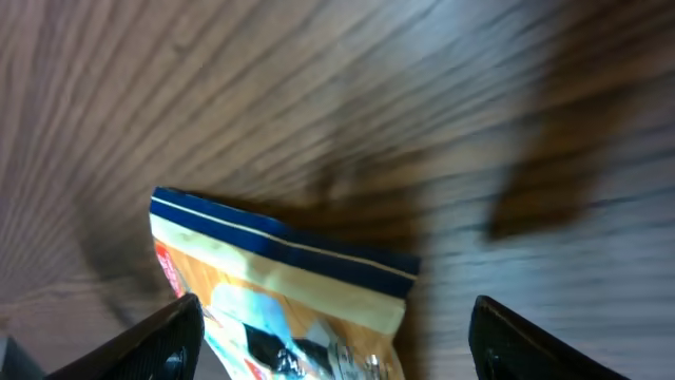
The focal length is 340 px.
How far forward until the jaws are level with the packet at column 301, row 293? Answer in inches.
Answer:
about 0.4 in
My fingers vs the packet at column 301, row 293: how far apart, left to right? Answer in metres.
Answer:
left by 0.010 m
